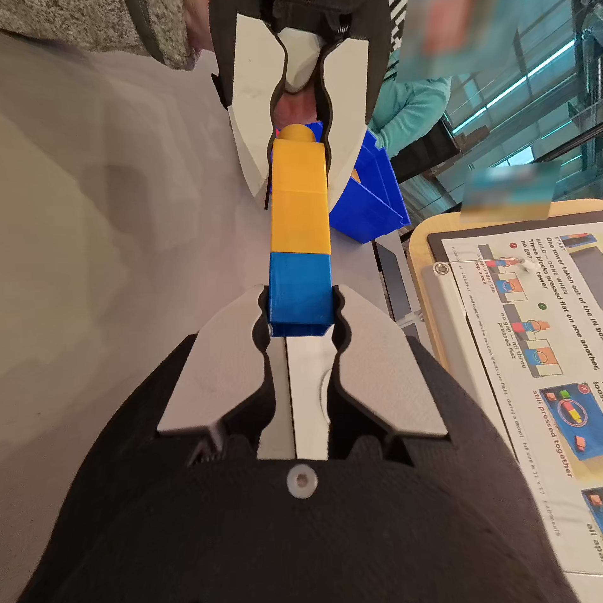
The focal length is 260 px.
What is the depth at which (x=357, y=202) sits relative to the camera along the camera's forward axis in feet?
1.37

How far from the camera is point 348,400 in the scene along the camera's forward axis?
7.1 cm

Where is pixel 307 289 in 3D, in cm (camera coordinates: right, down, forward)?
(0.3, -0.6, 12.4)

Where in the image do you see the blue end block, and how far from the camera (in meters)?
(300,288), 0.123 meters

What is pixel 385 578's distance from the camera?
39 mm

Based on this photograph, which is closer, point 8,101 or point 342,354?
point 342,354

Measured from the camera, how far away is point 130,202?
0.788 ft

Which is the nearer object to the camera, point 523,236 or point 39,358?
point 39,358

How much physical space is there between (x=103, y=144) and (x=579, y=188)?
6.13 m

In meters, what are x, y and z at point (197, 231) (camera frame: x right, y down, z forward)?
(-0.114, -0.076, 0.280)

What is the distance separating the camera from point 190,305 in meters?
0.24

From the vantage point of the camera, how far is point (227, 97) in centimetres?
13.9

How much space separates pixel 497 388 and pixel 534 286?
0.10m

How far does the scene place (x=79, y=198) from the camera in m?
0.21

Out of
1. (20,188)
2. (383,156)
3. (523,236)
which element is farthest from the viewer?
(383,156)

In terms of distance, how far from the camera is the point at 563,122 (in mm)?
4355

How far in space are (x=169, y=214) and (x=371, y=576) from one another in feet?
0.98

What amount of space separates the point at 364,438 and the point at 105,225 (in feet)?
0.85
